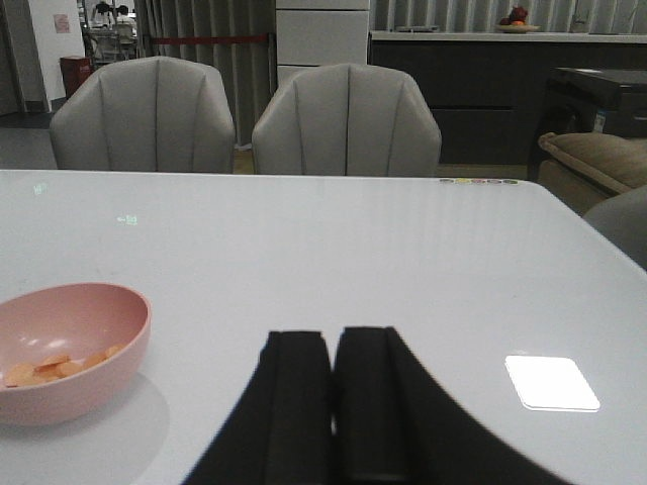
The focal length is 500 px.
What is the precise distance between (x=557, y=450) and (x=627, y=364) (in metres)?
0.14

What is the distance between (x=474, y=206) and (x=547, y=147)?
1027mm

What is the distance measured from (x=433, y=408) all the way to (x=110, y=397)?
0.32 meters

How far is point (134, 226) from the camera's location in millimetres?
688

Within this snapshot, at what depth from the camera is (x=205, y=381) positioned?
1.292 feet

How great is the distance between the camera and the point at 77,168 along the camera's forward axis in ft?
4.39

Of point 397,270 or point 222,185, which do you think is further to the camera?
point 222,185

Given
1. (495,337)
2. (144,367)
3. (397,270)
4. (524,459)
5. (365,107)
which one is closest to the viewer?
(524,459)

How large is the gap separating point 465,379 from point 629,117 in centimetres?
158.9

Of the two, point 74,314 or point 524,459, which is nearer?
point 524,459

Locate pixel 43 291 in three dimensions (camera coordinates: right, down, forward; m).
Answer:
(-0.227, 0.050, 0.412)

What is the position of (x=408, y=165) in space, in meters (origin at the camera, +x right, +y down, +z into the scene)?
(0.225, -0.167, 1.269)

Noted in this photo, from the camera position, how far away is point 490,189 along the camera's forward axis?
856mm

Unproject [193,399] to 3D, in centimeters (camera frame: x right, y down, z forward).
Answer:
(-9.5, 12.6, 37.5)

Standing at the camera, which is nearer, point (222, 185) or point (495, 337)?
point (495, 337)

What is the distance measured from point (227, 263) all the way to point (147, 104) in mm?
977

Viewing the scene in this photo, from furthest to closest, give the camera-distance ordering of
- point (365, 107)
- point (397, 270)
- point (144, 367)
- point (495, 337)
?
point (365, 107)
point (397, 270)
point (495, 337)
point (144, 367)

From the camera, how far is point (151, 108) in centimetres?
140.5

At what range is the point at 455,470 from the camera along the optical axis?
0.227 ft

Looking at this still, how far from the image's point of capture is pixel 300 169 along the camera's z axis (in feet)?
4.39

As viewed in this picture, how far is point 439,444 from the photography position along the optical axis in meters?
0.07

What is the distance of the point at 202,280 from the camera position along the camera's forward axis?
1.803 feet

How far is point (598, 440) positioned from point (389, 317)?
0.20 metres
